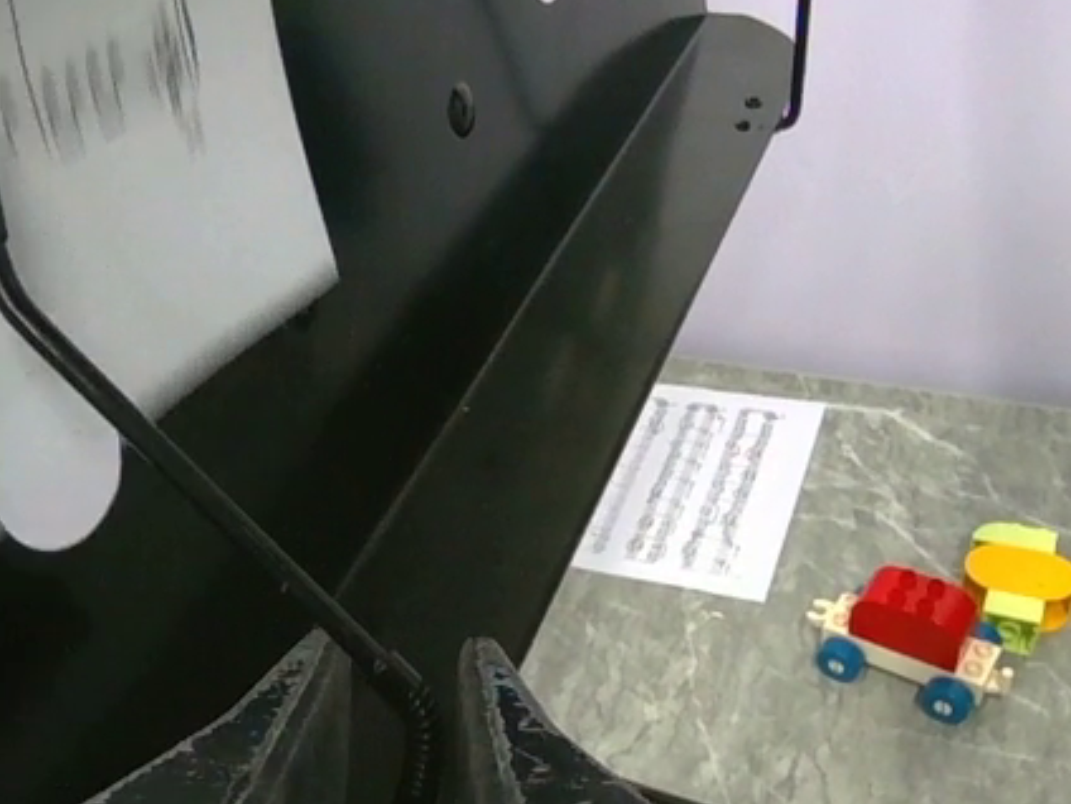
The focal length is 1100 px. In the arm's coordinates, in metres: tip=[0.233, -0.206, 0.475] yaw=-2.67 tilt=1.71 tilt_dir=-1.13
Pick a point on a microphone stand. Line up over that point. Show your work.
Microphone stand: pixel (137, 420)
Spot straight below the gripper: (421, 704)
Error right in the picture ≈ -0.025 m
Error up in the picture ≈ 0.010 m
Picture right, in the arm's axes = (cos(yaw), sin(yaw)) = (cos(-2.67), sin(-2.67)) = (-0.891, -0.454)
Picture up, in the arm's axes = (-sin(yaw), cos(yaw)) = (0.454, -0.891)
Move = error right · picture right + error up · picture up = -0.025 · (-0.891, -0.454) + 0.010 · (0.454, -0.891) = (0.027, 0.002) m
Goal = tip + move = (0.233, -0.206) + (0.027, 0.002) = (0.260, -0.204) m
Length of the move = √(0.027² + 0.002²) = 0.027 m
Lined up before the move (within 0.02 m)? 0.027 ≥ 0.02, so no
